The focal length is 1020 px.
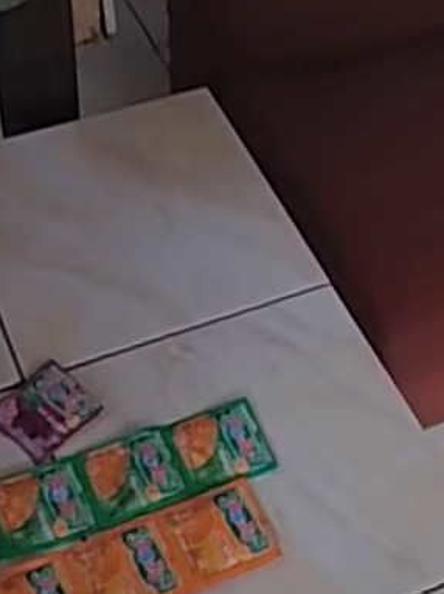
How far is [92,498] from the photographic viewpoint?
0.796m

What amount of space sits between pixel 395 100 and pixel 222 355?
1.048 m

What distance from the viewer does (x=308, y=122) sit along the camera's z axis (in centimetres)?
182.1

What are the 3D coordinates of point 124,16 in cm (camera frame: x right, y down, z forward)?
(-17.4, -50.1, 183.5)

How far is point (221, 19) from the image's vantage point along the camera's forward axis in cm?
175.7

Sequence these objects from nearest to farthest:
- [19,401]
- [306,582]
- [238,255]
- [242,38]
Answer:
[306,582]
[19,401]
[238,255]
[242,38]

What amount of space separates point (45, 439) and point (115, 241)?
0.694ft

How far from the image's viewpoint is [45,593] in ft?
2.451

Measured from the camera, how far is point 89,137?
1033mm

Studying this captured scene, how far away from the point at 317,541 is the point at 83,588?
18.3 centimetres

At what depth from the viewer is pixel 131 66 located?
1877 millimetres

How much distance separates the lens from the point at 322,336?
0.904 meters

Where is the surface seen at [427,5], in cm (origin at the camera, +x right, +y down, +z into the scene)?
(34.5, -48.8, 172.1)

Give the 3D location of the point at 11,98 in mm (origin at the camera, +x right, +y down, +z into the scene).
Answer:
(-240, -225, 1165)

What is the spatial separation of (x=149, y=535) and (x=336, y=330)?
0.253 metres

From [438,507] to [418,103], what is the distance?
1.150m

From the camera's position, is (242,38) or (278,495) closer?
(278,495)

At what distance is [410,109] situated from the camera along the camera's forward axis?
1.829 meters

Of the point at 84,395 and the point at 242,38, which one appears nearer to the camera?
the point at 84,395

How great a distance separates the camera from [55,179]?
99.8 cm

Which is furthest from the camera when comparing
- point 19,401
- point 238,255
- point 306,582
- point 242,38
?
point 242,38

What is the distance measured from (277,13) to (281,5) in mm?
15
